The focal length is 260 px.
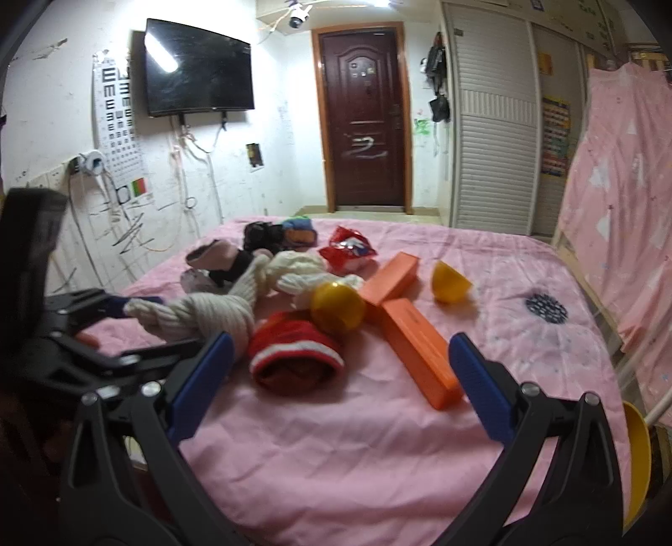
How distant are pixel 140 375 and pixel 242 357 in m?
0.095

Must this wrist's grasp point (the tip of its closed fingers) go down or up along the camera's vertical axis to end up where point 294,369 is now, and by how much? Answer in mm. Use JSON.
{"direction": "down", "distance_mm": 29}

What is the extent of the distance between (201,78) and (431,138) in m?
2.006

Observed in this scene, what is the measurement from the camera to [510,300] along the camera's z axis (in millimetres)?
216

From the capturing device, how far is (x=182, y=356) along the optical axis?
121 millimetres

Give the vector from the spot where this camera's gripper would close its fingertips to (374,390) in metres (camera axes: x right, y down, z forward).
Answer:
(0.021, 0.046, 0.026)

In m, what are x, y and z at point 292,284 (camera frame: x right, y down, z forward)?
(-0.040, 0.016, 0.208)

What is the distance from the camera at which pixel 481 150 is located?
1.596m

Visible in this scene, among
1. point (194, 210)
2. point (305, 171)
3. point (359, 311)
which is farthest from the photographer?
point (305, 171)

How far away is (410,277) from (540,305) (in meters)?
0.146

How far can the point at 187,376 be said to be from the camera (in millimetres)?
72

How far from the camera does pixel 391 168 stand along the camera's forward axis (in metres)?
2.498

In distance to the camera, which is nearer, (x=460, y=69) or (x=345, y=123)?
(x=460, y=69)

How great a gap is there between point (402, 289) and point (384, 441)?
0.145 m

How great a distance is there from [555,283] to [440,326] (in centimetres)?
17.0

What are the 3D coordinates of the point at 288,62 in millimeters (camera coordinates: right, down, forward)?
(-533, -2064, 2001)

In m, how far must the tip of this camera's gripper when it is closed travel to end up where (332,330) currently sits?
0.061

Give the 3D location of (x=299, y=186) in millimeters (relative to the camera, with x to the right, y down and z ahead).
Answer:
(-445, -845, 2675)

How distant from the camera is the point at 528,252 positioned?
28.2 cm

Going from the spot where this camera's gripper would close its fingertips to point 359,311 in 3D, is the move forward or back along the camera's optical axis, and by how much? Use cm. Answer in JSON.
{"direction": "forward", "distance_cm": 5.9}

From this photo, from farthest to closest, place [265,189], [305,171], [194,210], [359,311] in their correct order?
[305,171] > [265,189] > [194,210] > [359,311]

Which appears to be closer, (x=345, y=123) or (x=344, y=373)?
(x=344, y=373)

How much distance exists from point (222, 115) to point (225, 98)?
133 millimetres

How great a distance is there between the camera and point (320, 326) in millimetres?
192

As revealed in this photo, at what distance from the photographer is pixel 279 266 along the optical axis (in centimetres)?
23.1

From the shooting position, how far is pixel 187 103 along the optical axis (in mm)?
960

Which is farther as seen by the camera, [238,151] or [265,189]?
[265,189]
